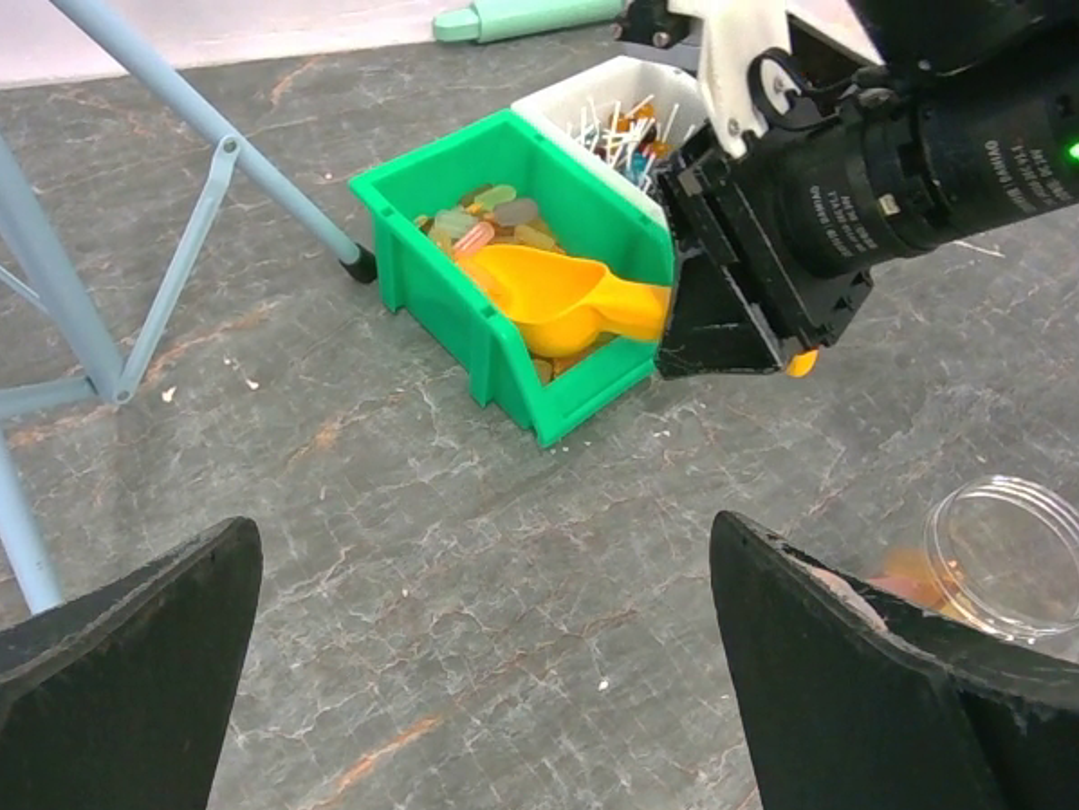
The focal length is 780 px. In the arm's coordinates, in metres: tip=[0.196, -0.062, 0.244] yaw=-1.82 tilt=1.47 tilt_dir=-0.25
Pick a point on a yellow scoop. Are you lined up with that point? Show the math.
Yellow scoop: pixel (556, 293)
Spot straight below the gripper: (466, 773)
Offset right in the image ≈ 0.045 m
Offset up in the image ≈ 0.240 m
Image right, in the arm's axes = (cos(yaw), sin(yaw)) = (cos(-1.82), sin(-1.82)) = (-0.247, -0.969)
Image up, in the arm's axes = (-sin(yaw), cos(yaw)) = (0.969, -0.247)
Move = offset right × image right + offset up × image up = 0.045 × (-0.247, -0.969) + 0.240 × (0.969, -0.247) = (0.221, -0.103) m
Target = tip + move = (0.196, -0.062) + (0.221, -0.103) = (0.417, -0.165) m
Distance to move = √(0.221² + (-0.103)²) = 0.244 m
Lined up (within 0.02 m)? 0.244 ≥ 0.02, so no
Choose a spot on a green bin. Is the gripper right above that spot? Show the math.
Green bin: pixel (498, 152)
Spot straight below the gripper: (466, 773)
Offset right in the image ≈ 0.014 m
Offset up in the image ≈ 0.347 m
Image right, in the arm's axes = (cos(yaw), sin(yaw)) = (cos(-1.82), sin(-1.82)) = (-0.247, -0.969)
Image up, in the arm's axes = (-sin(yaw), cos(yaw)) = (0.969, -0.247)
Move = offset right × image right + offset up × image up = 0.014 × (-0.247, -0.969) + 0.347 × (0.969, -0.247) = (0.333, -0.099) m
Target = tip + move = (0.196, -0.062) + (0.333, -0.099) = (0.529, -0.161) m
Distance to move = √(0.333² + (-0.099)²) = 0.347 m
Lined up (within 0.02 m)? 0.347 ≥ 0.02, so no
